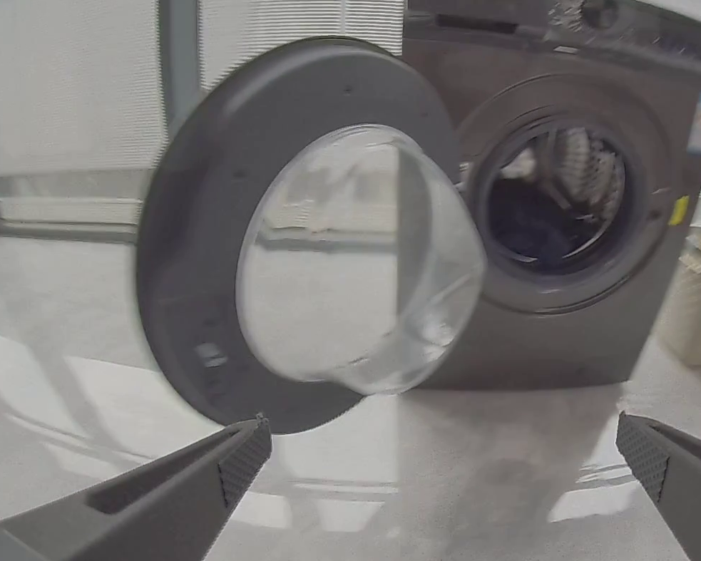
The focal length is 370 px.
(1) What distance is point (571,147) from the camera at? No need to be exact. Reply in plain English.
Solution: The depth is 52 centimeters.
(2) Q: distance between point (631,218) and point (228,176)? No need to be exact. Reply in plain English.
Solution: The distance is about 65 centimeters.
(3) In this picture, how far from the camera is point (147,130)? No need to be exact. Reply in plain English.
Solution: I'd say 135 centimeters.
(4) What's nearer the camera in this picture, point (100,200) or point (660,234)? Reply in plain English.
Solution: Going with point (660,234).
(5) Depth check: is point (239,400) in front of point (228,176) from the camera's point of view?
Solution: no
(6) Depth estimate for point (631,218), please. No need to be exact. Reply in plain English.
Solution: I'd estimate 54 centimeters.
